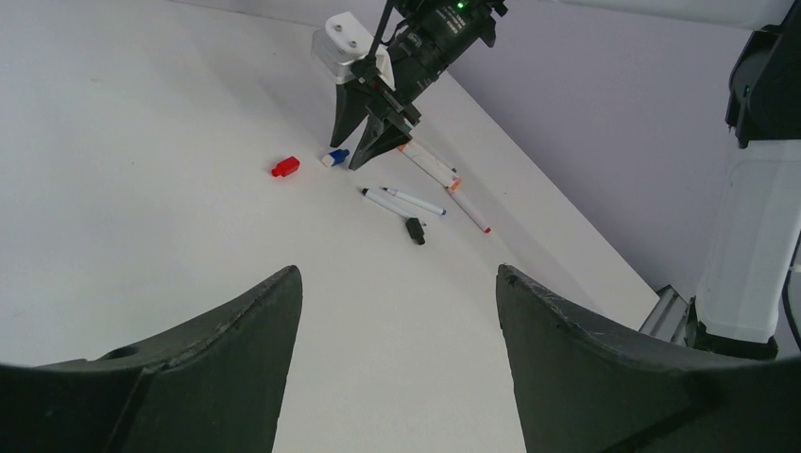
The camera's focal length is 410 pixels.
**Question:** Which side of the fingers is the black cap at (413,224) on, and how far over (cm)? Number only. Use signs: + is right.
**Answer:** 1.5

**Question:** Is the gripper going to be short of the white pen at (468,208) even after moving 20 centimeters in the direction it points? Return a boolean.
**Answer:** True

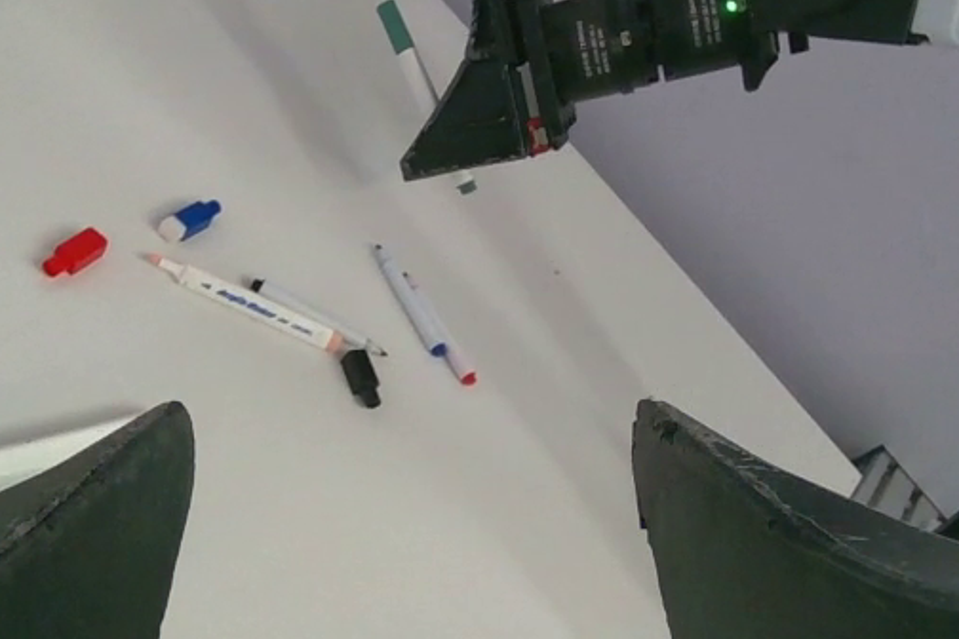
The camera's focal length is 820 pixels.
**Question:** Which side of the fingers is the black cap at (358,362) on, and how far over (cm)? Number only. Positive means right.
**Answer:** -3.2

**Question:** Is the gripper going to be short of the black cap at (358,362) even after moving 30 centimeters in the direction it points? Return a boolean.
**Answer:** False

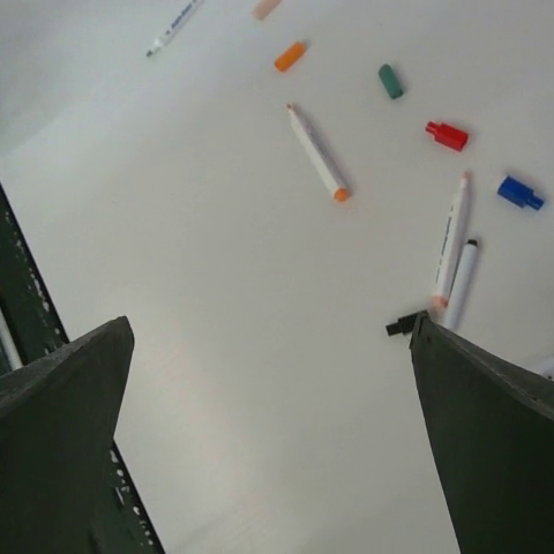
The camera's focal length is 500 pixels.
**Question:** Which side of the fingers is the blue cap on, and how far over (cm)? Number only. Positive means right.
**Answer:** 18.2

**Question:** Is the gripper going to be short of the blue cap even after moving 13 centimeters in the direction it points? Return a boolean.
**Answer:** True

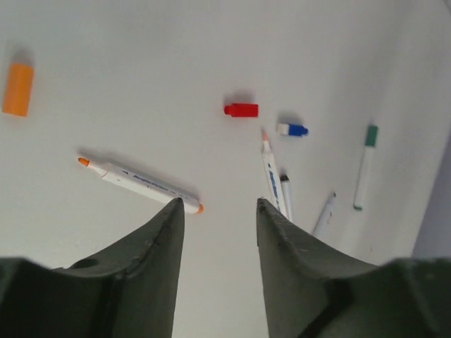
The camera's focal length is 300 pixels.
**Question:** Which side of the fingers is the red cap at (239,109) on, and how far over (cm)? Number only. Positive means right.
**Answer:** 1.7

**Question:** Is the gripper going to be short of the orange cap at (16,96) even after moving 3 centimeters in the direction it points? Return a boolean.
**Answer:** True

